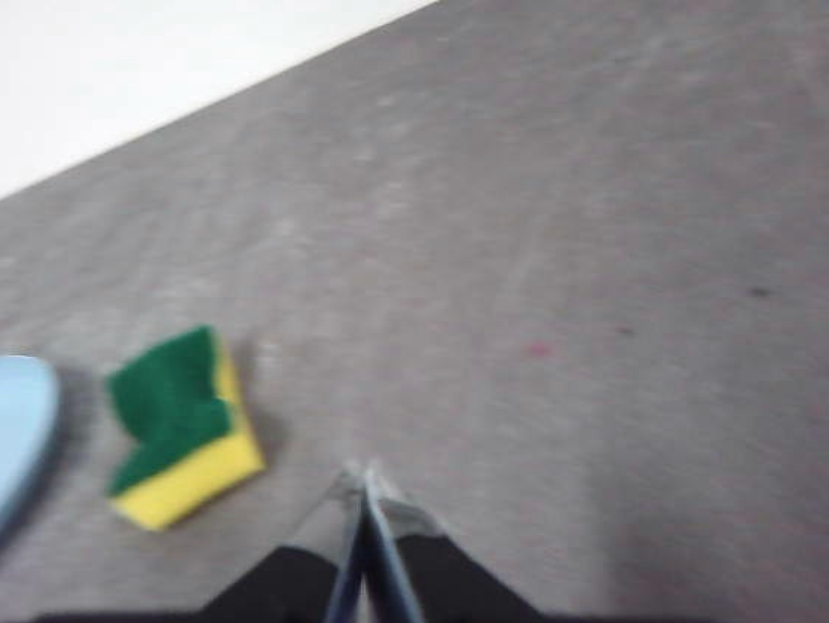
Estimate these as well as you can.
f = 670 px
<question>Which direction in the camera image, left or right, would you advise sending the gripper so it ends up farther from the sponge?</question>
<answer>right</answer>
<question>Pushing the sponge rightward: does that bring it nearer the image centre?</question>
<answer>yes</answer>
